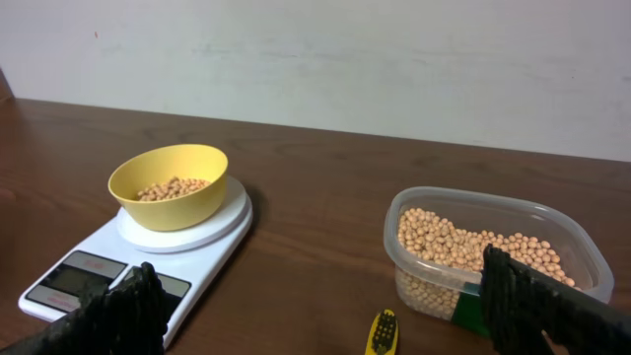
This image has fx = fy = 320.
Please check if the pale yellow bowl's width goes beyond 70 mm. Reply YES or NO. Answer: YES
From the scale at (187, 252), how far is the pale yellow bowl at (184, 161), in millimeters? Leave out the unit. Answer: 120
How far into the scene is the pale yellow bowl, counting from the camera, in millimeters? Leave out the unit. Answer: 386
